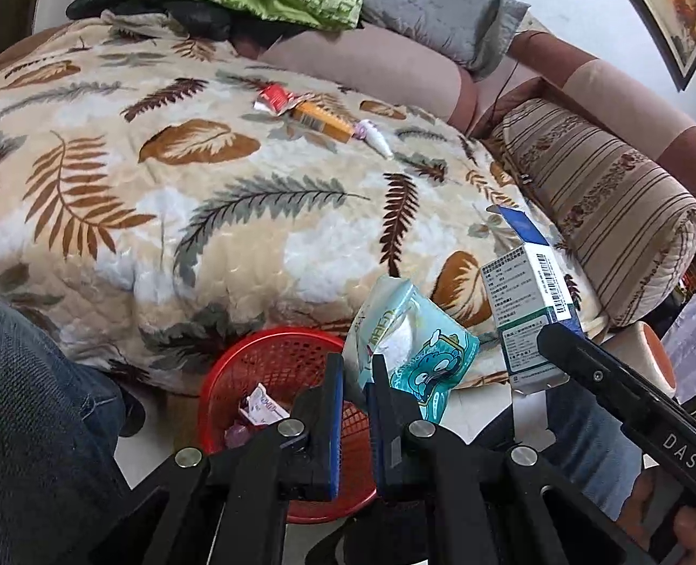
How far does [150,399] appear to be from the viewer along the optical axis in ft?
1.660

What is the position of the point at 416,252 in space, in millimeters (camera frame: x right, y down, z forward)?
(82, -36, 388)

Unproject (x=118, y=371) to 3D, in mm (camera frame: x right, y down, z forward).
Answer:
(-303, 118, 351)

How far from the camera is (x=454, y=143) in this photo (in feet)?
2.619

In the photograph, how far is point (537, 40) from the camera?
83.9 centimetres

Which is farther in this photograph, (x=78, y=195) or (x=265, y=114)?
(x=265, y=114)

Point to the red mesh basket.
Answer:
(251, 364)

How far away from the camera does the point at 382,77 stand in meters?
0.818

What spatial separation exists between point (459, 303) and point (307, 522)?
304mm

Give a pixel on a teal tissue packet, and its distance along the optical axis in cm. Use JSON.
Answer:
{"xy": [413, 342], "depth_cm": 13.4}

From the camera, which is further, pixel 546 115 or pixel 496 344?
pixel 546 115

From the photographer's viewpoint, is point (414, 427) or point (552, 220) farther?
point (552, 220)

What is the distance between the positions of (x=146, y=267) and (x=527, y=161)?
0.955 m

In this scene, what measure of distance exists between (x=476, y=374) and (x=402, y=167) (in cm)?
38.4

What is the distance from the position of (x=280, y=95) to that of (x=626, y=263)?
2.466 feet

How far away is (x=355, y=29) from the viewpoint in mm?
735

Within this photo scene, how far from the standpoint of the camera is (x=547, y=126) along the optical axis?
30.90 inches

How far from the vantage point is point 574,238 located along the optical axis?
650 millimetres

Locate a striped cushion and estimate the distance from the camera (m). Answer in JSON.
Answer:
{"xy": [602, 207], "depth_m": 0.586}

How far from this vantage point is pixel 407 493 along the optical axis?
6.5cm
